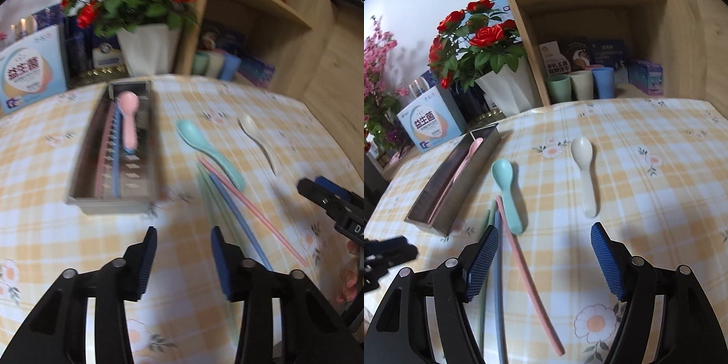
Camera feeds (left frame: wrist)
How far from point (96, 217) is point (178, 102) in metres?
0.285

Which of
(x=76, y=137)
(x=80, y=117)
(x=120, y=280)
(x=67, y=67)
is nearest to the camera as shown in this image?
(x=120, y=280)

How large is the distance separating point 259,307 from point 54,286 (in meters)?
0.087

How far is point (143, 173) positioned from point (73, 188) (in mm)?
97

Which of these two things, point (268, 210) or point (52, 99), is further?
point (52, 99)

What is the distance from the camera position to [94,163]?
0.220m

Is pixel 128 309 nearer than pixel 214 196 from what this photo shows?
Yes

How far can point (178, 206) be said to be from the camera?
20.5cm

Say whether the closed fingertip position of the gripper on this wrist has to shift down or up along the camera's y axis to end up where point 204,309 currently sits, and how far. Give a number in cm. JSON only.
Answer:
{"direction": "down", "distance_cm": 9.2}

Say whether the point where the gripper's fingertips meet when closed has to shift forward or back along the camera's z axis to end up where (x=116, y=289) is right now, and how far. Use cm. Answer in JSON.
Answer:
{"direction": "back", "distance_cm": 7.2}

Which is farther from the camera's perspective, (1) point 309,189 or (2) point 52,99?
(2) point 52,99

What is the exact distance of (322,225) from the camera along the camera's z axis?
21.8 centimetres

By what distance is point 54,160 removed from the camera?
215 millimetres

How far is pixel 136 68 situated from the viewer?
382mm

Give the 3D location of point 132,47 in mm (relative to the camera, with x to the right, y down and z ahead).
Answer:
(-123, -334, 316)

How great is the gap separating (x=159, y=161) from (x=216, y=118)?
0.557 ft

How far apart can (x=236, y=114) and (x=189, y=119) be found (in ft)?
0.398

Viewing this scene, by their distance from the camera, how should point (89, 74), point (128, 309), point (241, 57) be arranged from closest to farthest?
point (128, 309), point (89, 74), point (241, 57)

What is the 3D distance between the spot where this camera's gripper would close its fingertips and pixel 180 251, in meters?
0.057

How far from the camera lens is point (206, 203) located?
0.699 ft

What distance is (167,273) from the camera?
0.158 metres

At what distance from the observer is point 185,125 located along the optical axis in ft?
0.878

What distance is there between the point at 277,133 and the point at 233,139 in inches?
5.38

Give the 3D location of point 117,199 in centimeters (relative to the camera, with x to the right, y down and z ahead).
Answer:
(-6.1, 1.6, 15.5)

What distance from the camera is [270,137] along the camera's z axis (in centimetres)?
32.9

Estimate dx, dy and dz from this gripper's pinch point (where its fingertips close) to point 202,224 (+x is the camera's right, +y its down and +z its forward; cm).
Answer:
(2.3, 1.1, 6.6)

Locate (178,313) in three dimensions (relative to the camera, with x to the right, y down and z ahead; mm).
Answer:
(-4, 130, 135)
